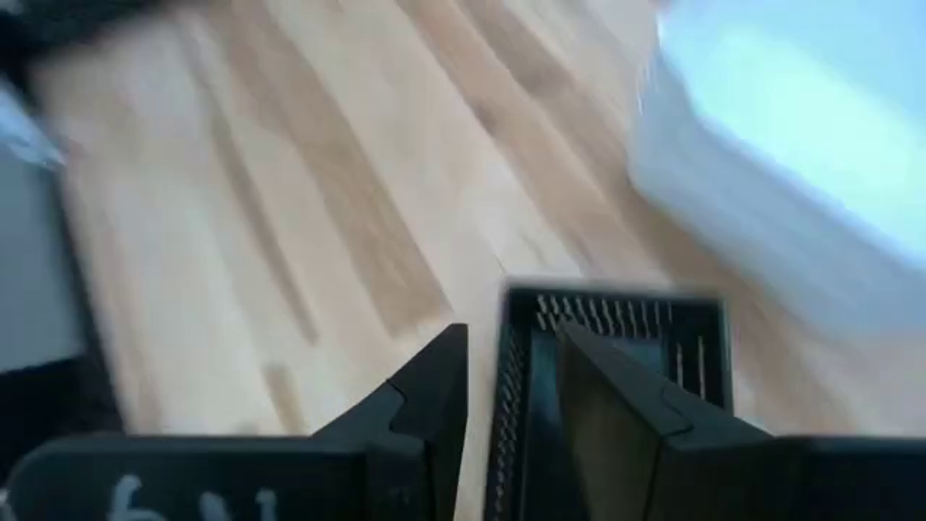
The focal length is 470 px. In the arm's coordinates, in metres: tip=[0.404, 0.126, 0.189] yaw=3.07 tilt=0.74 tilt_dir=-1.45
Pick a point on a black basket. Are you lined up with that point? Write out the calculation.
Black basket: pixel (667, 327)
Spot straight below the gripper: (537, 399)
Error right in the image: about 0.071 m
Error up in the image: about 0.034 m
Image right, in the arm's axes = (cos(yaw), sin(yaw)) = (cos(3.07), sin(3.07)) = (-0.997, 0.072)
Image up, in the arm's axes = (-sin(yaw), cos(yaw)) = (-0.072, -0.997)
Move = error right * image right + error up * image up = 0.071 * (-0.997, 0.072) + 0.034 * (-0.072, -0.997) = (-0.073, -0.029) m
New position = tip + move = (0.404, 0.126) + (-0.073, -0.029) = (0.331, 0.097) m
Length of the move = sqrt((-0.073)^2 + (-0.029)^2) = 0.079 m
Lined up (within 0.02 m)? 0.079 >= 0.02, so no
